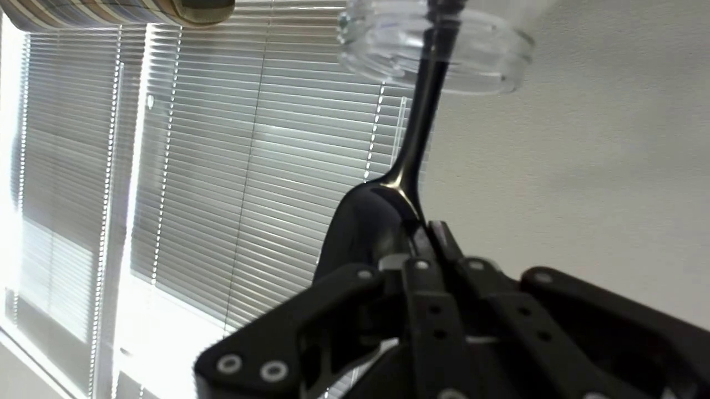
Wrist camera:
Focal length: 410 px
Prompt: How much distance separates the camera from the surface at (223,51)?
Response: Approx. 115.9 cm

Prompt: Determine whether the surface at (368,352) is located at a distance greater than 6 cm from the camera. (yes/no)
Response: Yes

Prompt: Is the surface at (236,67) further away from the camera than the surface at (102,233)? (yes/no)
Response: No

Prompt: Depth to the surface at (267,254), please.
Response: Approx. 114.7 cm

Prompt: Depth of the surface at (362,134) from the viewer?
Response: Approx. 95.7 cm

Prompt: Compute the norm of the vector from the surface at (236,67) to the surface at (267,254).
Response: Approx. 53.1 cm

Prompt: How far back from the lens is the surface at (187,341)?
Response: Approx. 133.9 cm

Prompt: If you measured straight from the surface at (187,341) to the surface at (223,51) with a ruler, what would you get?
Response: Approx. 92.2 cm

